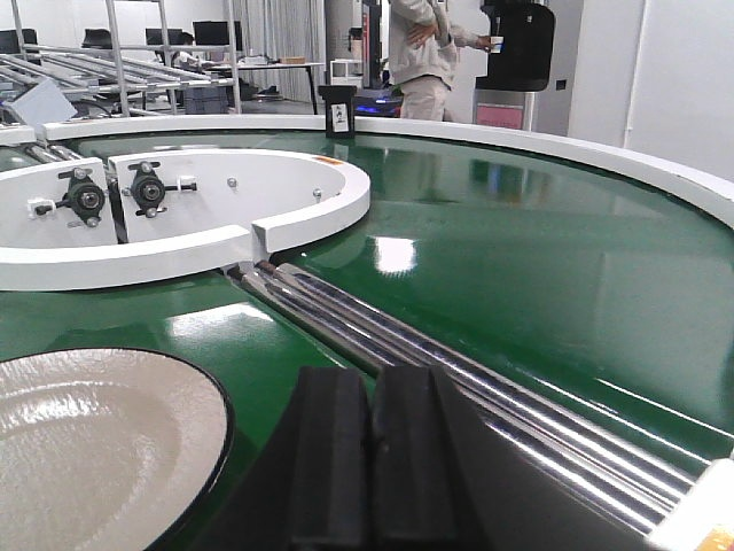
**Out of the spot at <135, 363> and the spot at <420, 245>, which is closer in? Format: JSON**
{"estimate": "spot at <135, 363>"}

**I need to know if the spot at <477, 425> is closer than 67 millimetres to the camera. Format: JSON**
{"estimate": false}

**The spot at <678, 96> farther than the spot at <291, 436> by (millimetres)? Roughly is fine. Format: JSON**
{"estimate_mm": 2731}

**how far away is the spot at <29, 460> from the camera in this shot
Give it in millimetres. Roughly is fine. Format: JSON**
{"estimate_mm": 333}

